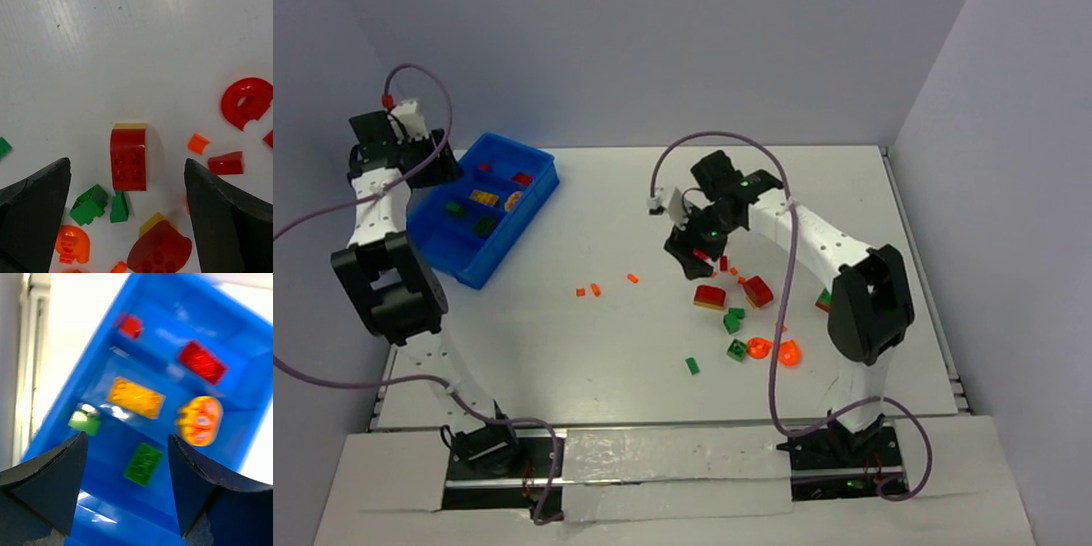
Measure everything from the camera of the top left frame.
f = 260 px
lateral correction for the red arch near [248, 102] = right
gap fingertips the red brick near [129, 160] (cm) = 8.7
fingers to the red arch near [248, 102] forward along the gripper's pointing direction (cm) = 9.1
